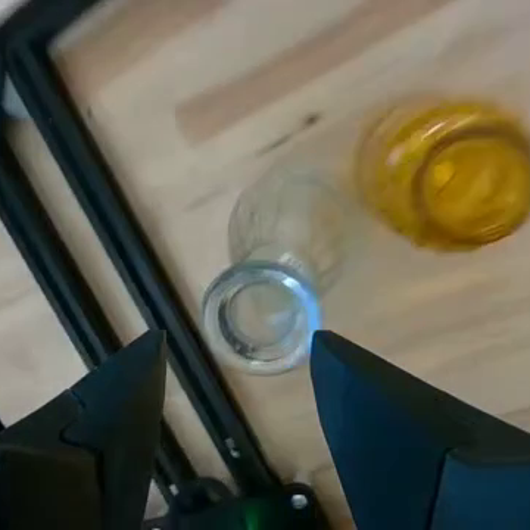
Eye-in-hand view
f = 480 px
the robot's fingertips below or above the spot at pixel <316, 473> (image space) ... above
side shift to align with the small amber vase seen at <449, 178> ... 0.068 m right
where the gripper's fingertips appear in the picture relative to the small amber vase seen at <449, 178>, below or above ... below
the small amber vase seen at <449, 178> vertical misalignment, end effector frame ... 0.031 m up
